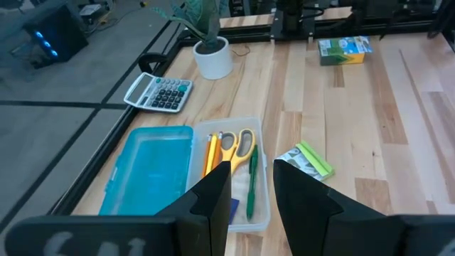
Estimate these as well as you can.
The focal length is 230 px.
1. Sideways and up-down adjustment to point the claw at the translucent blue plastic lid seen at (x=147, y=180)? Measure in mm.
171 millimeters to the left / 189 millimeters down
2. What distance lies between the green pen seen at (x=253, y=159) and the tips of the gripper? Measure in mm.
310 millimeters
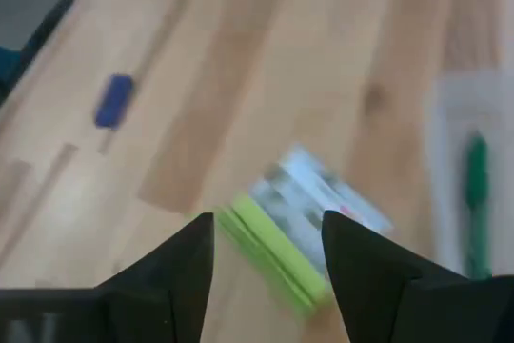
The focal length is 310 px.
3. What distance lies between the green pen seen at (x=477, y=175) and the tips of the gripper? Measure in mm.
144 millimeters
